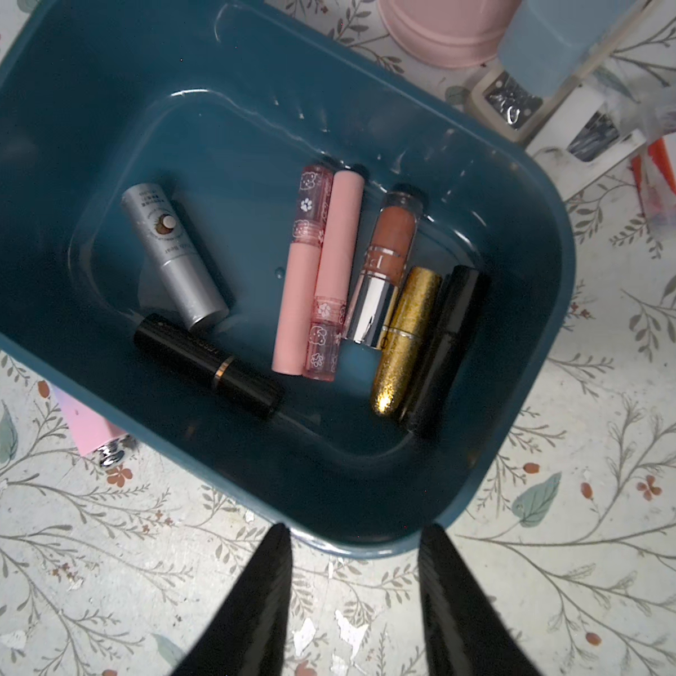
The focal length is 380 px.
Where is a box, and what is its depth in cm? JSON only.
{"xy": [11, 175], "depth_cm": 17.3}
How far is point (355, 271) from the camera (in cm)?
20.9
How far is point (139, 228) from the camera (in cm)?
19.6
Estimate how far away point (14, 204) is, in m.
0.179
